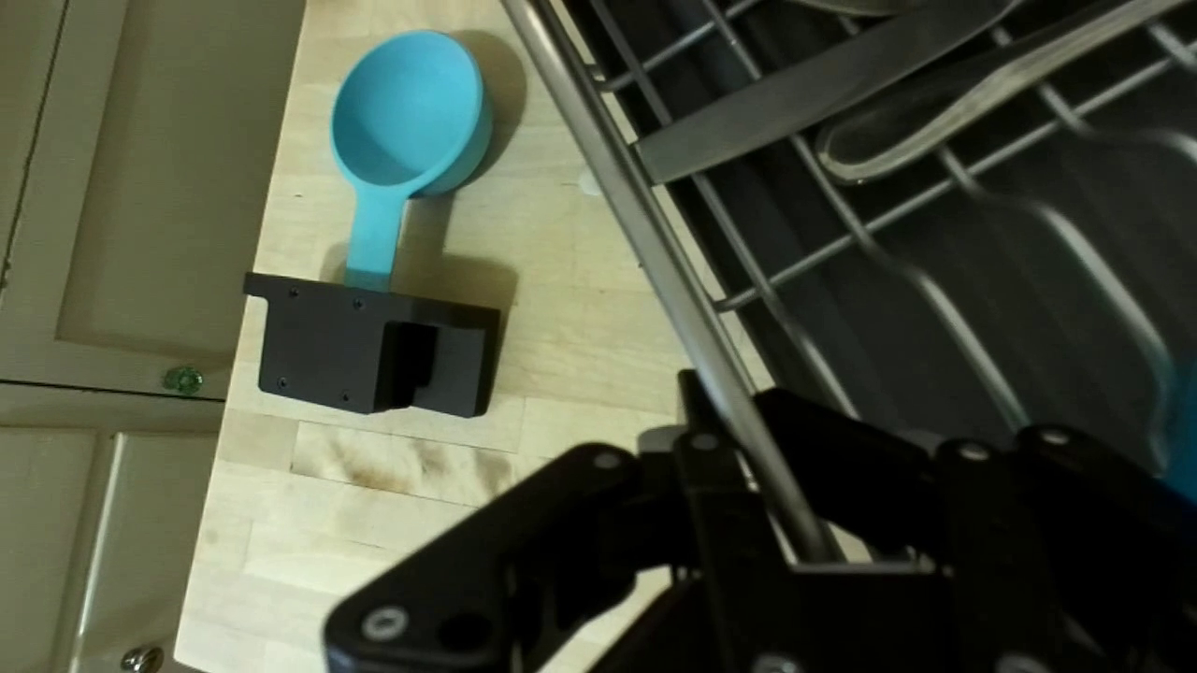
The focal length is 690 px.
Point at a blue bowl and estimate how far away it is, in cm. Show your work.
Position in the image: (413, 122)
Edge pixels: (340, 166), (484, 152)
Apparent size = √((484 − 340)² + (166 − 152)²) = 145 px
Physical size ≈ 5.9 cm
Distance = focal length × physical size / apparent size = 690 × 5.9 / 145 = 28.1 cm
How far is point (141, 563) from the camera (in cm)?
69.5
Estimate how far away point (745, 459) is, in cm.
13.5
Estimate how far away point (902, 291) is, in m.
0.212
